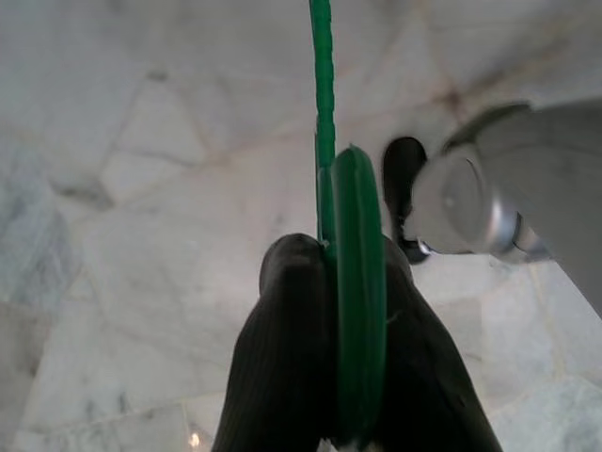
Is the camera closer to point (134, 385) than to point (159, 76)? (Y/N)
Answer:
N.
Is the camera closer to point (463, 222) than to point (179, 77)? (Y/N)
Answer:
Y.
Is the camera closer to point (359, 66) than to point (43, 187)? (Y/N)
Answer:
Y.
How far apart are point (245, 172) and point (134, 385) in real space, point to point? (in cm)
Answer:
Looks like 46.6 centimeters.
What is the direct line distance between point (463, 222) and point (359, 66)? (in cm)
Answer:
Straight line: 37.0 centimeters.
